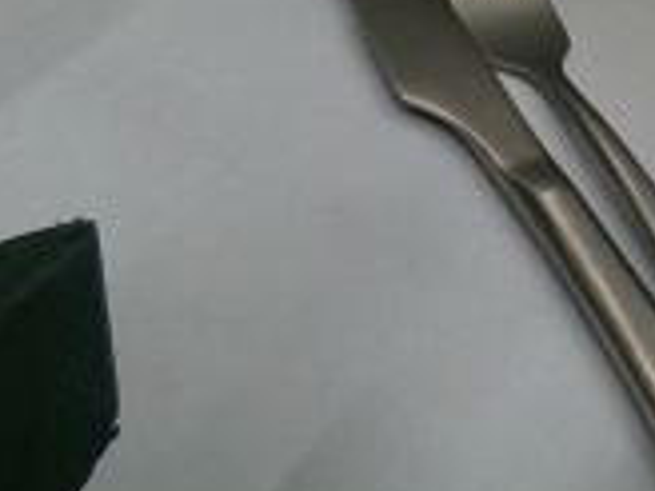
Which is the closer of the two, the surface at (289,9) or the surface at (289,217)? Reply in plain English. Looking at the surface at (289,9) and the surface at (289,217), the camera sits closer to the surface at (289,217).
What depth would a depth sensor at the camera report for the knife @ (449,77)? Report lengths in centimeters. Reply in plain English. Measured from the camera, the knife @ (449,77) is 17.3 cm away.
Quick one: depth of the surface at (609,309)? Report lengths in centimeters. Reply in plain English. Looking through the camera, the surface at (609,309) is about 14.0 cm away.
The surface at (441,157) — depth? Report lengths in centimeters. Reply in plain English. Looking through the camera, the surface at (441,157) is about 16.6 cm away.
